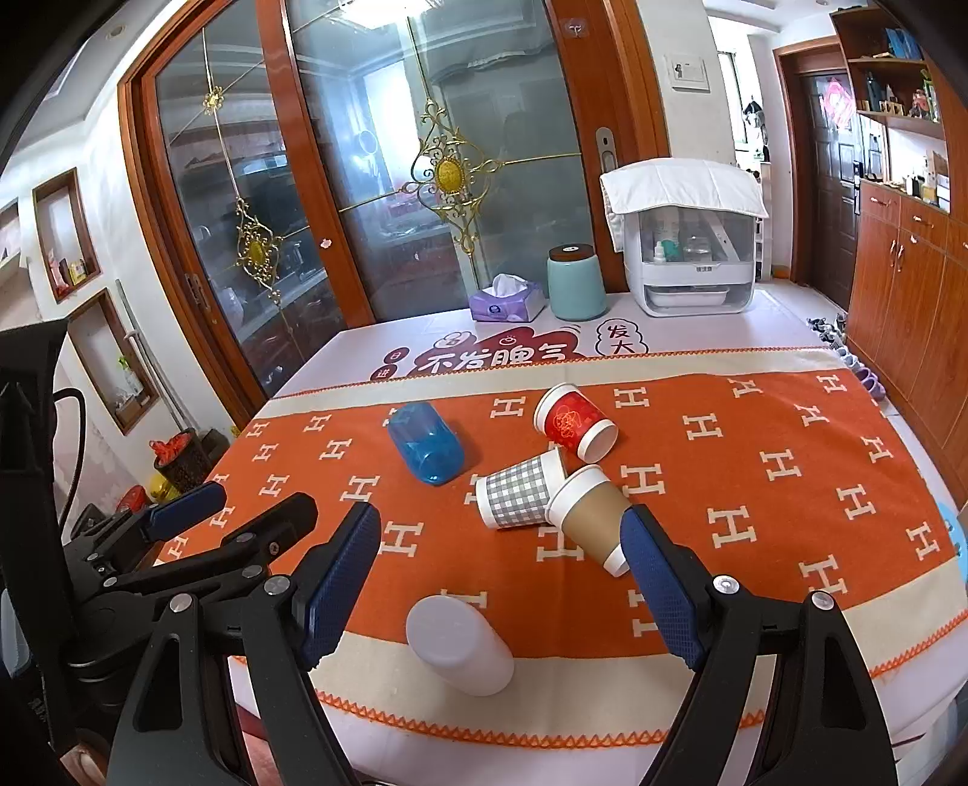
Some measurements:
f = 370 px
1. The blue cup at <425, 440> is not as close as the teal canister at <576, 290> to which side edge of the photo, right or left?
right
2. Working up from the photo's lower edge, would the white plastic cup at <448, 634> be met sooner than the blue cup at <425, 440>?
yes
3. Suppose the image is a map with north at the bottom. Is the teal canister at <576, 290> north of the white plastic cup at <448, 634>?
no
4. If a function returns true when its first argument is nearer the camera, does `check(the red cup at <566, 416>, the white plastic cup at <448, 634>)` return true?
no
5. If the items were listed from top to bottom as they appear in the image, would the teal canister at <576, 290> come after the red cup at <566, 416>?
no
